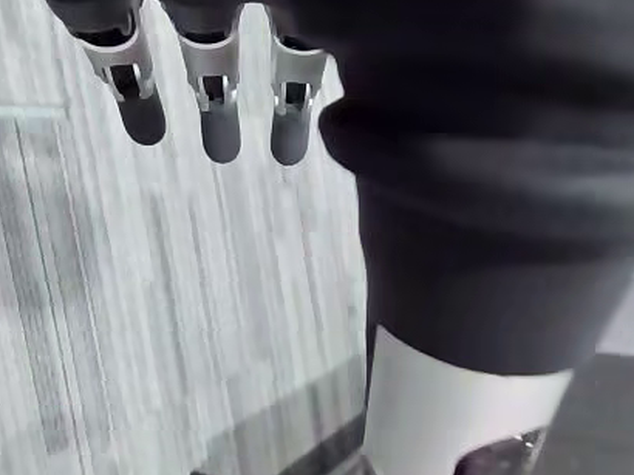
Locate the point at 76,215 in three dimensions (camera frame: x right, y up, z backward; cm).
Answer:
(-35.0, 3.2, -67.2)

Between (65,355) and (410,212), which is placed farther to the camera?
(65,355)

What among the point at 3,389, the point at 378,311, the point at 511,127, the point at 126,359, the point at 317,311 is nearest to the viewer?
the point at 511,127

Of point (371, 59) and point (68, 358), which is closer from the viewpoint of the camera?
point (371, 59)

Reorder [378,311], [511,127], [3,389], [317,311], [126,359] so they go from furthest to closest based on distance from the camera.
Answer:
[317,311] → [126,359] → [3,389] → [378,311] → [511,127]

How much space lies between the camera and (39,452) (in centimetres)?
63.1

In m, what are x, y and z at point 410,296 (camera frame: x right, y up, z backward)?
(0.014, -0.009, -0.070)

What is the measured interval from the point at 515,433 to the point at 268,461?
962mm

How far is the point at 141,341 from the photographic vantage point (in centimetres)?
74.4

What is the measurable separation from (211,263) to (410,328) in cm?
80.0

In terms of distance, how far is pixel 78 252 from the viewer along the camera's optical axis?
0.674 m

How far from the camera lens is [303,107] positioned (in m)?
0.144

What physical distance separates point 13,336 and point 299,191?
58.9 centimetres

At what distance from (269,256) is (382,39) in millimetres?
906

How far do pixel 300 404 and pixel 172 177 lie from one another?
0.552 meters

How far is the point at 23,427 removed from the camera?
619mm

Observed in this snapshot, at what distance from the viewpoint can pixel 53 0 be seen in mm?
82

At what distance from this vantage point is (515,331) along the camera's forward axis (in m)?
0.066

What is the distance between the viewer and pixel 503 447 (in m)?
0.079

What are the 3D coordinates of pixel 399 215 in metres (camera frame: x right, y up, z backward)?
(0.011, 0.003, -0.065)

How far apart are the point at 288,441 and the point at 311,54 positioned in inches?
38.74

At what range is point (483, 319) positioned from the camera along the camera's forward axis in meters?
0.066

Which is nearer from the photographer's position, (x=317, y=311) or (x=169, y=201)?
(x=169, y=201)
